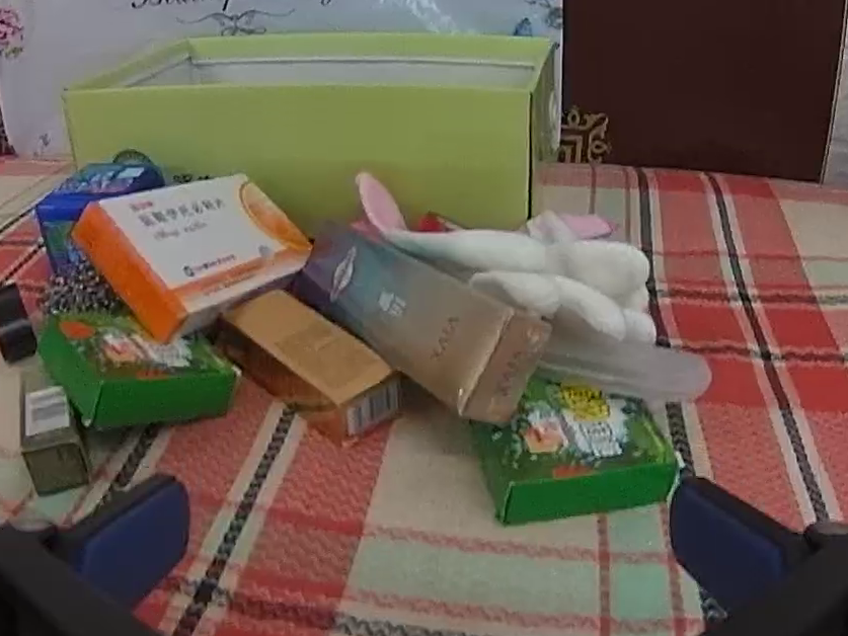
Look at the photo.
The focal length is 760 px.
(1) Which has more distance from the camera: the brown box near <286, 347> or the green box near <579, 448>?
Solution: The brown box.
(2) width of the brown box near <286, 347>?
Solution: 3.6 centimetres.
